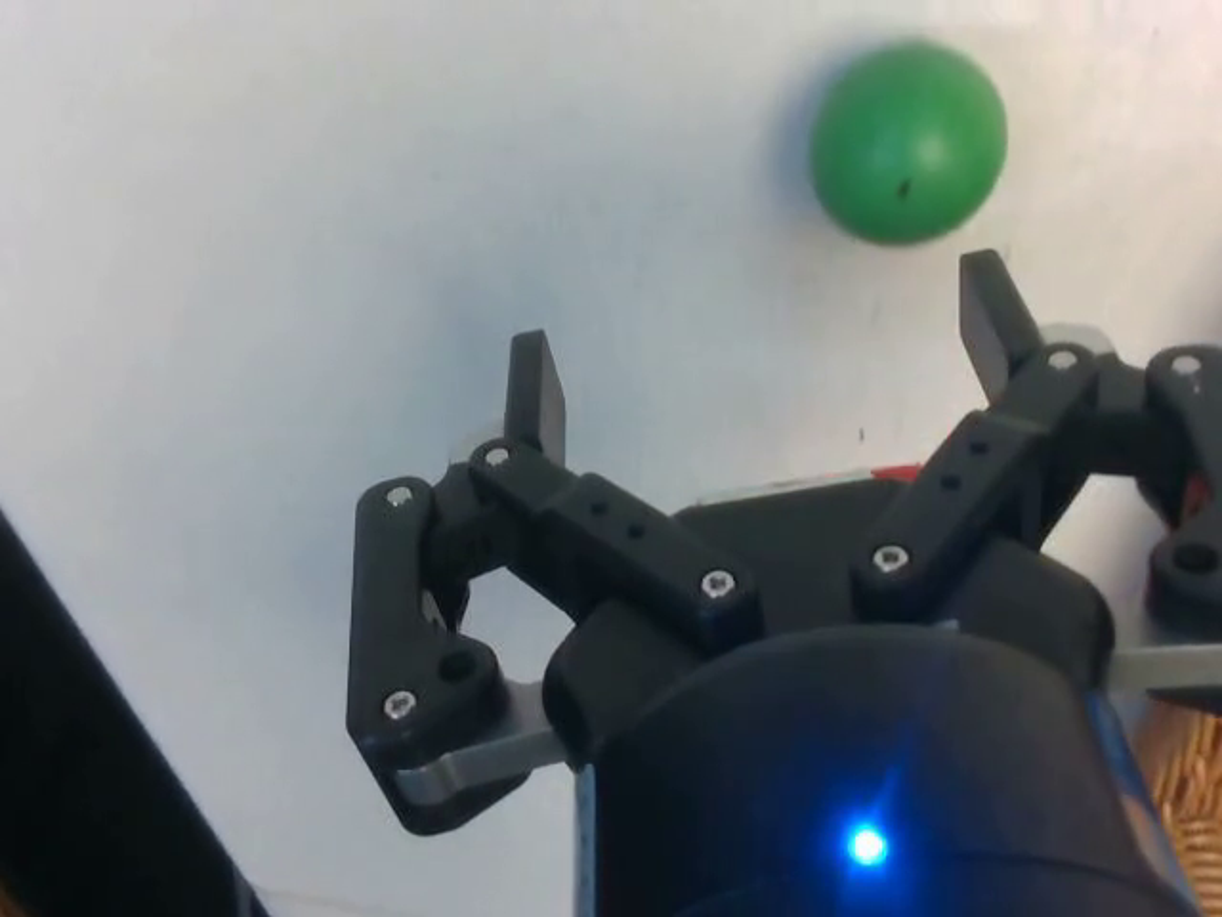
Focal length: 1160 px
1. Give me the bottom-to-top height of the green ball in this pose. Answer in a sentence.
I'd say 0.041 meters.
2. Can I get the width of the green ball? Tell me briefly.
Just about 0.041 meters.
